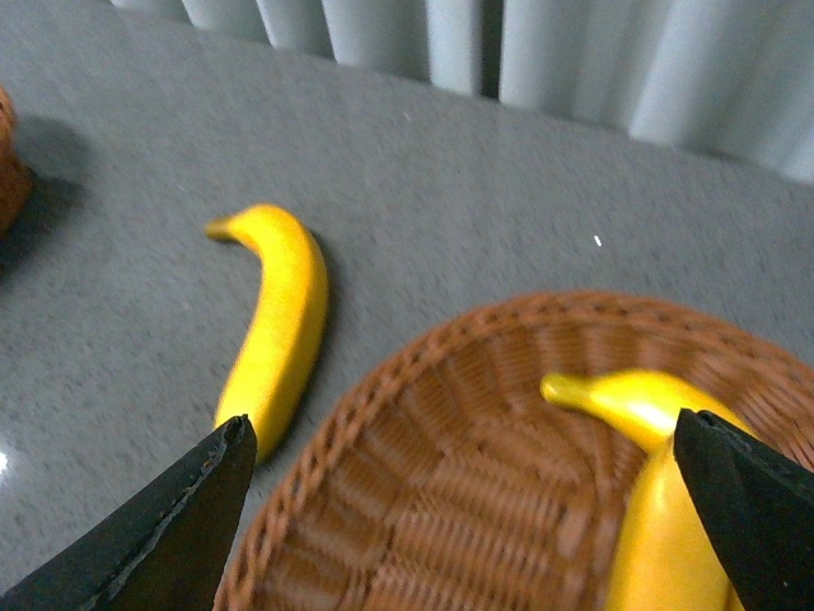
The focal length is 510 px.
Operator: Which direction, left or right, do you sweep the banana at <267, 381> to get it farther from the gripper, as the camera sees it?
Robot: left
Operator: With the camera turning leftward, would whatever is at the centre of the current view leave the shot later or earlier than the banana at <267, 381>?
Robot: earlier
